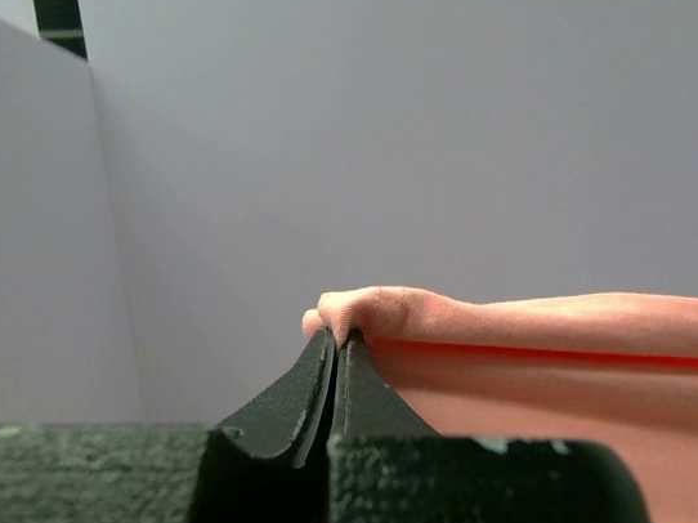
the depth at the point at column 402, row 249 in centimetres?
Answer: approx. 79.8 cm
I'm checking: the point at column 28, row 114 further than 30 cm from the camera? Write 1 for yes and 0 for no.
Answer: 1
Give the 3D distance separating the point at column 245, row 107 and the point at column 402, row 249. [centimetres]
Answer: approx. 32.5 cm
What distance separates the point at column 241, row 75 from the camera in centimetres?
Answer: approx. 77.3 cm
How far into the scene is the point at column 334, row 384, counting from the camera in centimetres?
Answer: approx. 10.2 cm
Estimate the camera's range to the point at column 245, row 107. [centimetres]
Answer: approx. 77.9 cm
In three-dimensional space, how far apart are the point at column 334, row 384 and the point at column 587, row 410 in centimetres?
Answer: approx. 9.9 cm
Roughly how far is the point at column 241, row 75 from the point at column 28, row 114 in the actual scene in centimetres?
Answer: approx. 29.2 cm
